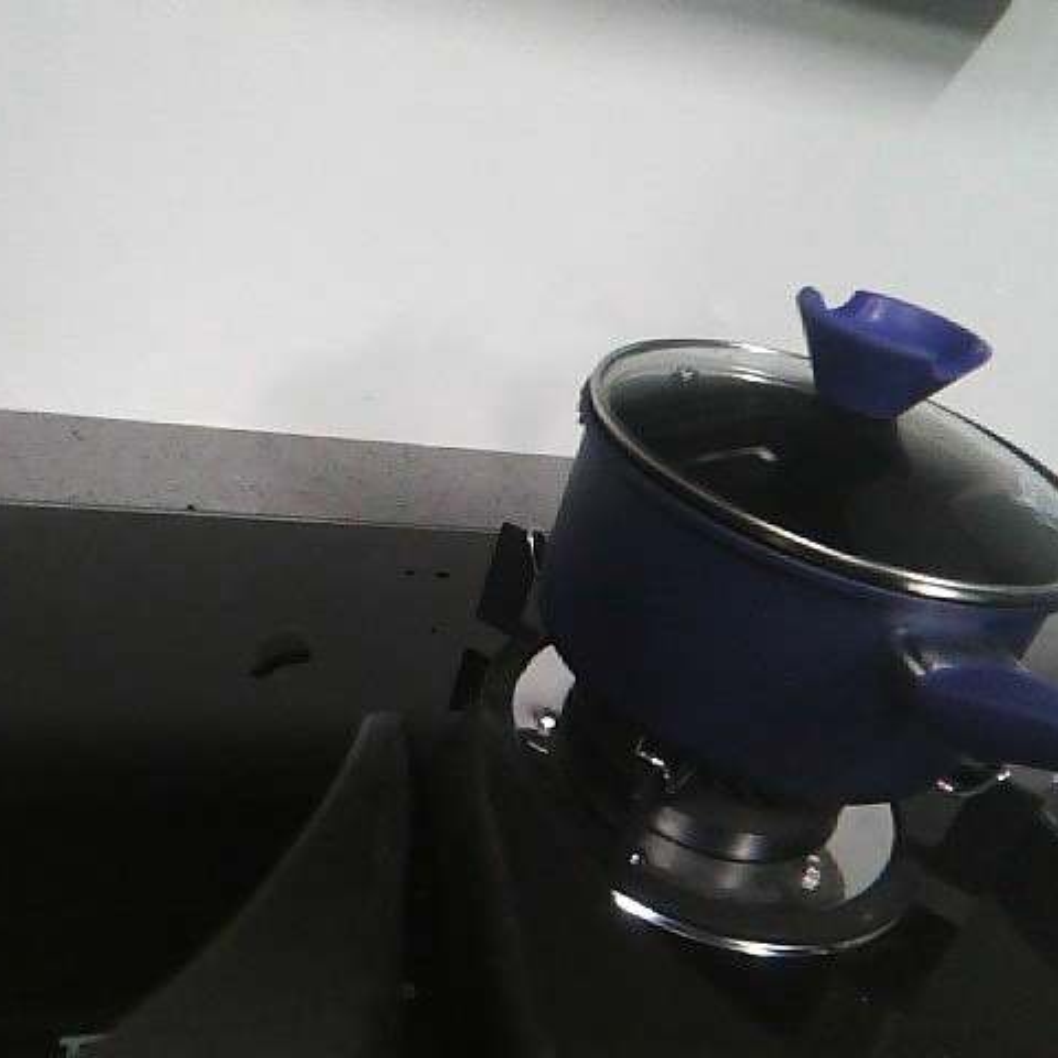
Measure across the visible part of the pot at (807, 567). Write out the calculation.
Real size: about 16.6 cm
Edges: (831, 804), (867, 292)
Size in pixels = sqrt((867 - 831)^2 + (804 - 292)^2) = 513 px
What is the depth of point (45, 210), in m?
0.52
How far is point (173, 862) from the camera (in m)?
0.34
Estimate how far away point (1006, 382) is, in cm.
71.4
